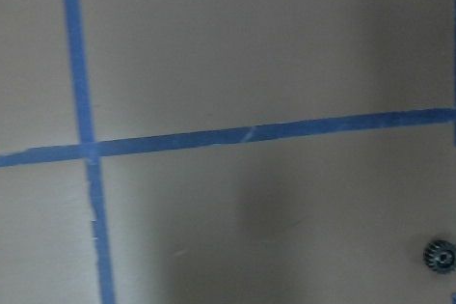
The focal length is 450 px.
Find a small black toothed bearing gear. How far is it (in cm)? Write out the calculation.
Position in the image: (441, 256)
Opposite edges: (436, 272), (446, 241)
Apparent span = √((446 - 436)² + (272 - 241)²) = 33 px
Real span ≈ 2.2 cm
Distance from the camera = focal length × real span / apparent span = 450 × 2.2 / 33 = 30.0 cm
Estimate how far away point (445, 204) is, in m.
0.301
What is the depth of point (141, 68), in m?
0.285
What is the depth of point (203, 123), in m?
0.290
